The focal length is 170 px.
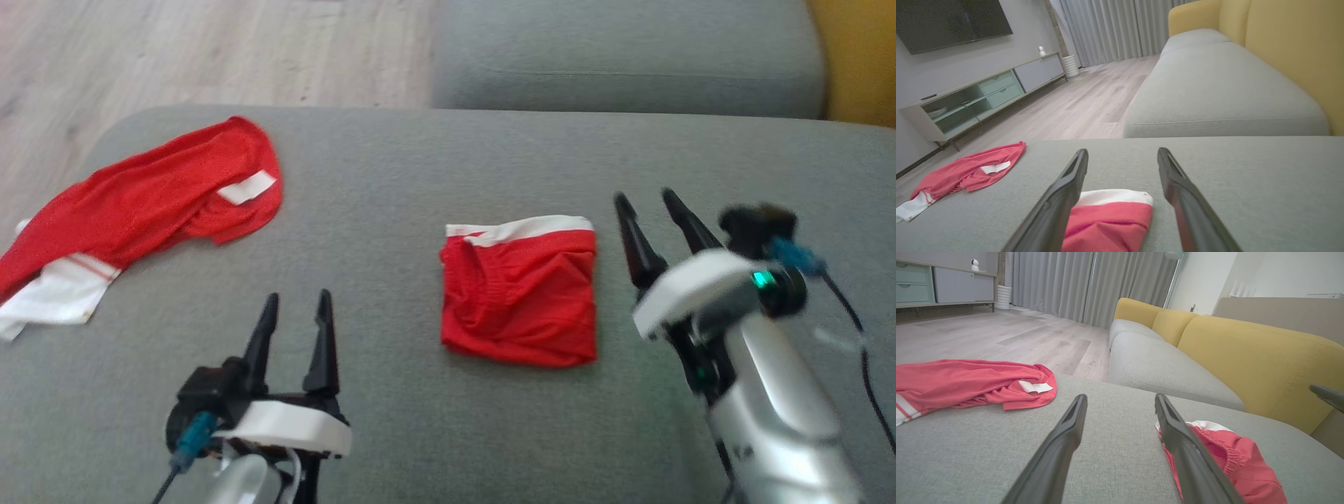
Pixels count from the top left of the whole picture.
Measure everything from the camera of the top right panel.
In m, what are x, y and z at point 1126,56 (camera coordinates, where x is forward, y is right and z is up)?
(3.560, 0.136, 1.739)

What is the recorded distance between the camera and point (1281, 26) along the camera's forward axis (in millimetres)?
663

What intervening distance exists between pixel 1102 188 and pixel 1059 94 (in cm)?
240.8

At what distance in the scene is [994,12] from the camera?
210.2cm

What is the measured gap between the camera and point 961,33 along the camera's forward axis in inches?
70.23

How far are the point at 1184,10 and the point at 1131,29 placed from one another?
51.60 inches

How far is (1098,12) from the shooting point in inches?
128.82

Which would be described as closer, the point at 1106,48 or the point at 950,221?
the point at 950,221

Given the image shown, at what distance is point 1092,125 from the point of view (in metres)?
1.40

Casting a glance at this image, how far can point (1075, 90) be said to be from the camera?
2467 mm

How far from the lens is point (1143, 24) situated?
124.03 inches

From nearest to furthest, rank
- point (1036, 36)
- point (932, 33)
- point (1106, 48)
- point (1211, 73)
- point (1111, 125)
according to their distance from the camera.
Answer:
point (1211, 73), point (1111, 125), point (932, 33), point (1036, 36), point (1106, 48)

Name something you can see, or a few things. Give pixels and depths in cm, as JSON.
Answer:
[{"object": "garment", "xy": [1109, 224], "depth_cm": 18.6}]

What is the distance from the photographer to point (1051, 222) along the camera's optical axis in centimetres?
6.5

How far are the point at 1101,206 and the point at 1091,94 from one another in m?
1.99

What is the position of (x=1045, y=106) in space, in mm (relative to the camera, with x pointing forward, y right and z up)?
(2125, -932, 409)

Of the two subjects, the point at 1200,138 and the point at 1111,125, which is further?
the point at 1111,125

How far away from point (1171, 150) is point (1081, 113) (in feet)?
4.71
